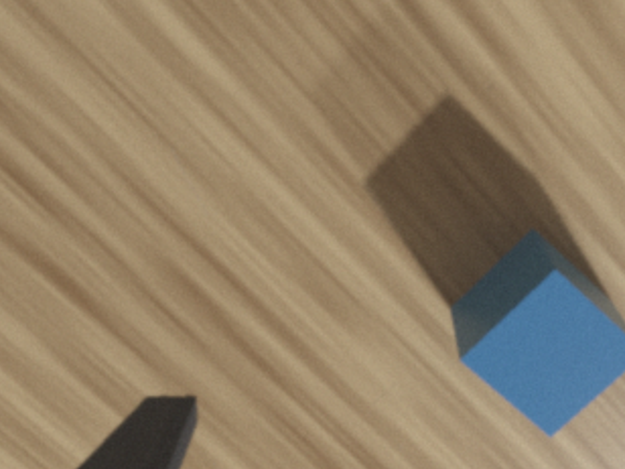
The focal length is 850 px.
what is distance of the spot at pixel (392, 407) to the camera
25.5 cm
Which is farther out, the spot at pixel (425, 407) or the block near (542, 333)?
the spot at pixel (425, 407)
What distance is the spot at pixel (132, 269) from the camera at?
24.7 cm
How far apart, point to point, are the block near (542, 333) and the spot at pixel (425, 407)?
5.9 cm
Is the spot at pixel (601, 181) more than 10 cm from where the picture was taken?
yes
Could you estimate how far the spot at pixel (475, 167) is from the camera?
23.0 cm
